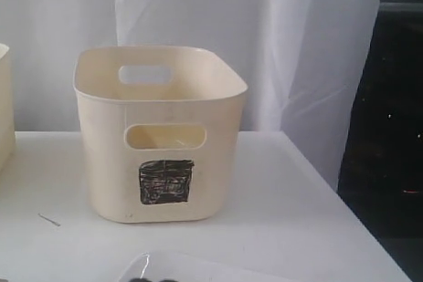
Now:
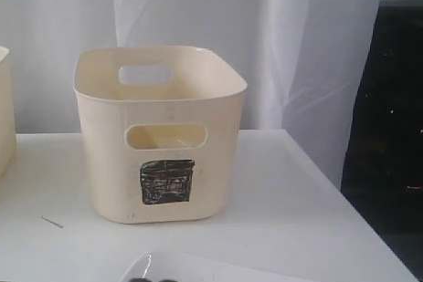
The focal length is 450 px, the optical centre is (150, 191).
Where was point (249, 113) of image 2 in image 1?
[249, 115]
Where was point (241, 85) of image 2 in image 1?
[241, 87]
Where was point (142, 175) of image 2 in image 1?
[141, 175]
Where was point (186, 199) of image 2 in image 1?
[185, 199]
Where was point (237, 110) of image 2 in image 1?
[236, 112]
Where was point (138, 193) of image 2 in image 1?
[136, 192]
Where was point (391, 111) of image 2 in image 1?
[389, 116]
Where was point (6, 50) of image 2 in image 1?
[6, 48]
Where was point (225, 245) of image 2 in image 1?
[222, 247]
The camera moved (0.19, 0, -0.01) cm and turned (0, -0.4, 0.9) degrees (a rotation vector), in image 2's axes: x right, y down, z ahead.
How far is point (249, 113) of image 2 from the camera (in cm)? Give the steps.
In image 1: (249, 115)
Lens distortion: small
Corrected for the turn = (249, 115) rotated by (0, 0.4, -0.9) degrees = (251, 113)
Parallax in x = 251 - 249 = 2 px, too small to triangulate
Depth ≈ 72.7 cm
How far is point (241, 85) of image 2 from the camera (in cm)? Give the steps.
In image 1: (241, 87)
Lens distortion: small
Corrected for the turn = (241, 87) rotated by (0, 0.4, -0.9) degrees = (243, 85)
Parallax in x = 243 - 241 = 2 px, too small to triangulate
Depth ≈ 42.4 cm
